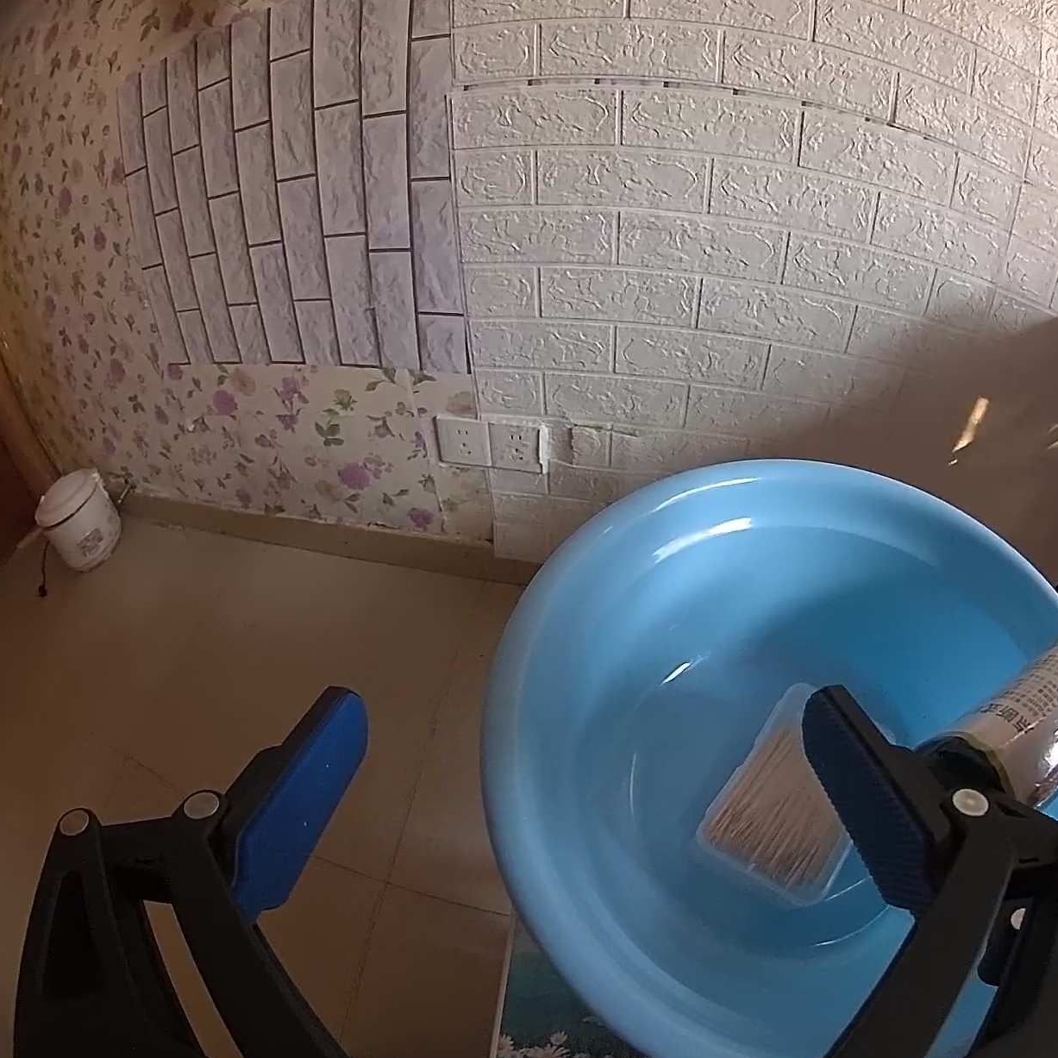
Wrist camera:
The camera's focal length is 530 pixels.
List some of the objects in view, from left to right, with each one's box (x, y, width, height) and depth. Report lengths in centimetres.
1. white wall socket: [435, 415, 56, 51], 80.0 cm
2. white wall socket: [489, 420, 59, 53], 79.0 cm

